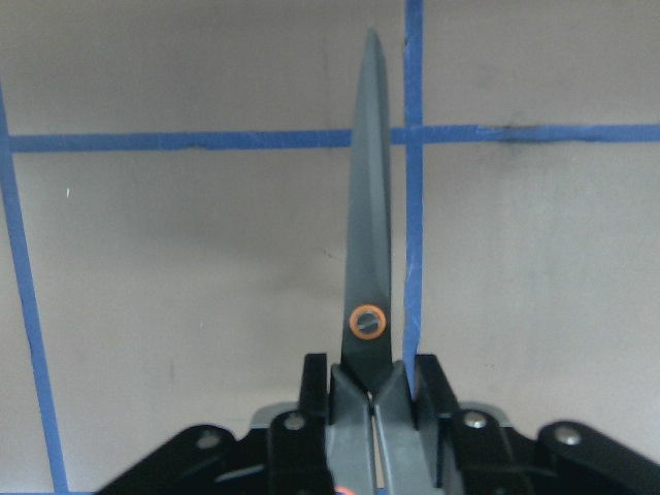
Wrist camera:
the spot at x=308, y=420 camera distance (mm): 116
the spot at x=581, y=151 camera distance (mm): 265
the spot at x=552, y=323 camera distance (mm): 286
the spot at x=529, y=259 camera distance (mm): 277
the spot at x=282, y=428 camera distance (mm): 112
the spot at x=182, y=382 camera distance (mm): 297
